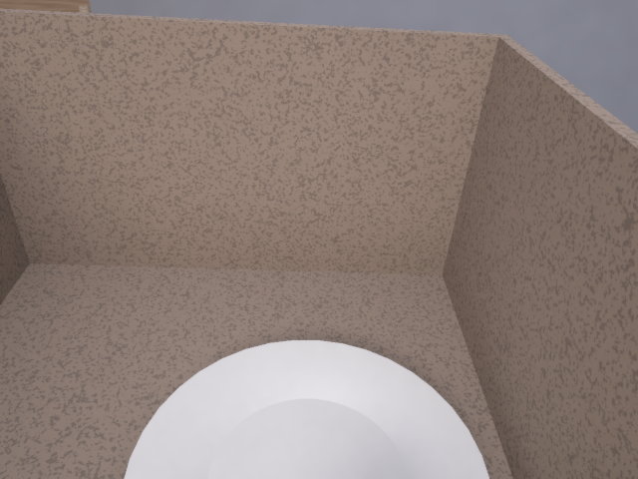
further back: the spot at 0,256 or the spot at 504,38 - The spot at 0,256
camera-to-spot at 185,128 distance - 40.6 cm
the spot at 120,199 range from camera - 44.0 cm
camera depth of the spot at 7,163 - 41.9 cm
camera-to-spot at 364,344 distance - 41.5 cm
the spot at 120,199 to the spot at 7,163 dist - 9.0 cm
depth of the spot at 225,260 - 48.0 cm
